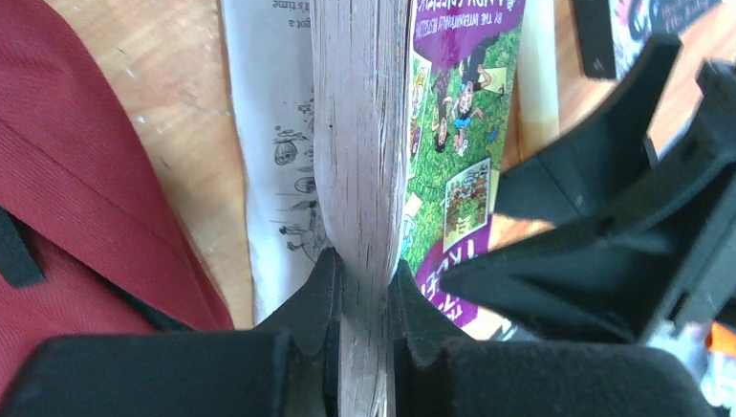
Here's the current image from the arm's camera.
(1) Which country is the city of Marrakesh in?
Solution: Marrakesh is in Morocco.
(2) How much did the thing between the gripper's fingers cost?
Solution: I can't tell what it cost, because no price can be read in the photo.
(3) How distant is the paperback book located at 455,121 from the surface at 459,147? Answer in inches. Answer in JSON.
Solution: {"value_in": 0.6}
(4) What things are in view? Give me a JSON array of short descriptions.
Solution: ["book with a purple and green illustrated cover", "dark red fabric", "black gripper fingers", "light brown surface", "pale cylindrical object"]
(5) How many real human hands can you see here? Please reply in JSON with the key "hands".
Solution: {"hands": 0}
